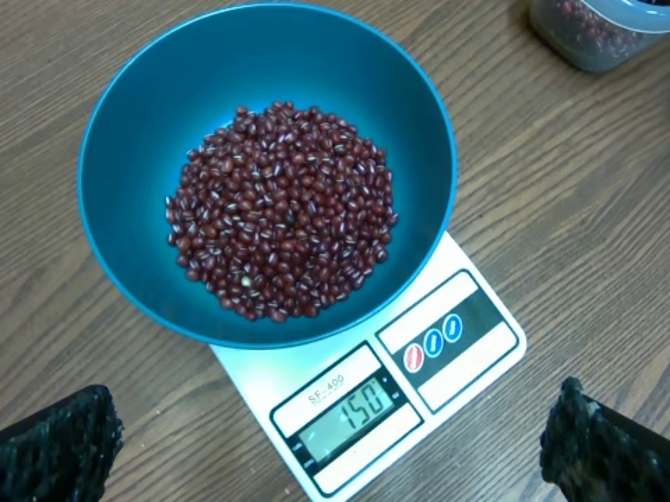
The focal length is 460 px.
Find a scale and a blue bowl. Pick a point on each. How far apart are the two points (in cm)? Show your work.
Scale: pixel (348, 395), depth ≈ 25.3 cm
Blue bowl: pixel (256, 55), depth ≈ 24.5 cm
Difference in the image plane ≈ 19.4 cm
Depth difference = 25.3 - 24.5 = 0.8 cm
Total distance = sqrt(difference in the image plane^2 + depth difference^2) = sqrt(19.4^2 + 0.8^2) = 19.4 cm
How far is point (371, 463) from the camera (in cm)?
24.8
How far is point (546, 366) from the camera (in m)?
0.277
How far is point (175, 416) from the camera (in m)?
0.266
